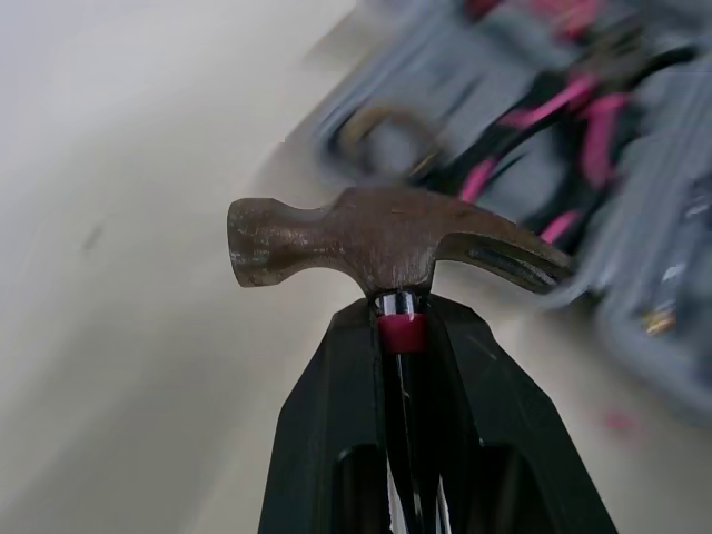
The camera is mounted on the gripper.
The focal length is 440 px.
camera-to-spot at pixel [639, 227] distance: 15.0 cm
Euclidean the spot at pixel [569, 43]–the spot at pixel [358, 403]: 19.7 cm
depth at the spot at pixel [358, 403]: 6.3 cm
the spot at pixel [673, 282] distance from the spot at pixel [636, 129]: 6.4 cm
farther item, the spot at pixel [673, 282] vs the spot at pixel [439, 336]: the spot at pixel [673, 282]
the spot at pixel [636, 129] distance from viewpoint: 17.0 cm
the spot at pixel [630, 445] distance from lens: 13.6 cm
d(the spot at pixel [630, 445], the spot at pixel [639, 227]): 7.2 cm
